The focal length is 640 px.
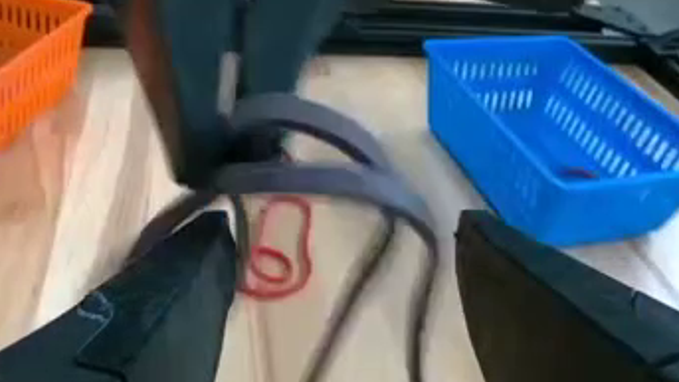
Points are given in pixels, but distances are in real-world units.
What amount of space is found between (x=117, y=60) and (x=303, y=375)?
0.288 m

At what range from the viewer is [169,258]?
8.4 cm

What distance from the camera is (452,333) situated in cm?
30.4

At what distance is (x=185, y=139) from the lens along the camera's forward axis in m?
0.069

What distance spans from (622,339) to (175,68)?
55 millimetres

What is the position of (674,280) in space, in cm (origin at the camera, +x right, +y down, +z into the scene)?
(17.5, 4.6, 35.4)

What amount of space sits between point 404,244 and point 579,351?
270 millimetres

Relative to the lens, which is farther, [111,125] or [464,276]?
[111,125]

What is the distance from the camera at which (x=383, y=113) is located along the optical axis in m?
0.444

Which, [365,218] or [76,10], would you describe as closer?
[365,218]

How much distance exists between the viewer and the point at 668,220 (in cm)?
37.1

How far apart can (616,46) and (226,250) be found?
1.738 ft

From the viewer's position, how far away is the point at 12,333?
26.6 centimetres

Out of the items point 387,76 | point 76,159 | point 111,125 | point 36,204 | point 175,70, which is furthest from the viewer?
point 387,76

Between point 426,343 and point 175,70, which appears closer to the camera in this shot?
point 175,70

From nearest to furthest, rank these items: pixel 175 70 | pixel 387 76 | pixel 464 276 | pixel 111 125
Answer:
pixel 175 70, pixel 464 276, pixel 111 125, pixel 387 76

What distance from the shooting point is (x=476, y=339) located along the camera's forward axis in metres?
0.103

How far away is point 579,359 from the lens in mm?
75

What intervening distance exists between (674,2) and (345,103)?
132.61 inches

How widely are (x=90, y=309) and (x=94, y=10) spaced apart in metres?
0.436

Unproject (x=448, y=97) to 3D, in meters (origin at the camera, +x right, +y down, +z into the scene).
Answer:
(0.066, -0.058, 0.398)

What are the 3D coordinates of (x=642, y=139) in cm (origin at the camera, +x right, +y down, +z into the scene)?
(17.9, -3.1, 39.3)

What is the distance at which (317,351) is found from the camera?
0.285 meters
